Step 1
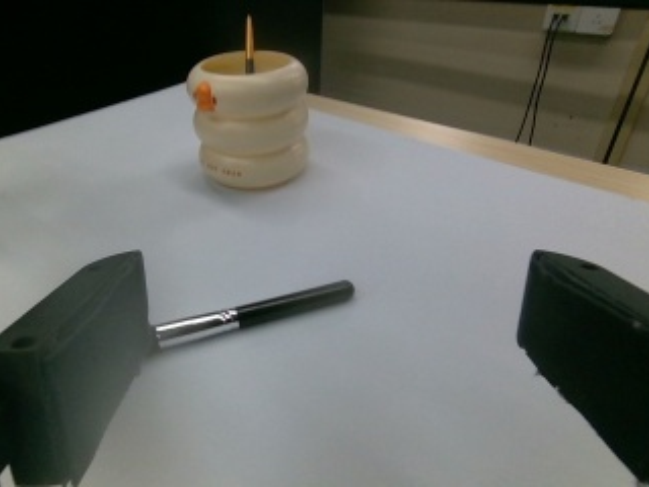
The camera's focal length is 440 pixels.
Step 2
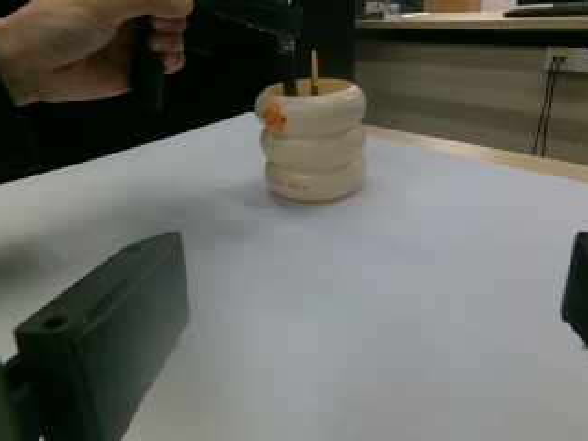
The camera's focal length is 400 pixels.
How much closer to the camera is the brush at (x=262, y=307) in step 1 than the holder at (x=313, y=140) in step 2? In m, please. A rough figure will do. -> 0.09 metres
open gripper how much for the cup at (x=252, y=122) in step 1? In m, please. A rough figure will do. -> 0.10 metres
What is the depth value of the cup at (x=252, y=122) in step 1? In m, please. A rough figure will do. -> 0.35 metres
